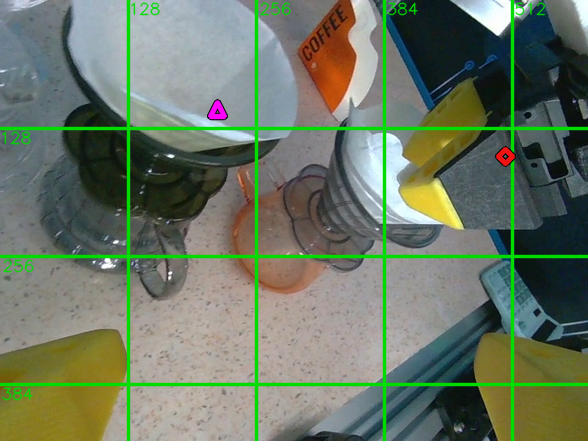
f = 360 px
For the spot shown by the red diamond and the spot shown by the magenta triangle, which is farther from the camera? spot shown by the magenta triangle
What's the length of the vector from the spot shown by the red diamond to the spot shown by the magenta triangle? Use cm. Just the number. 15
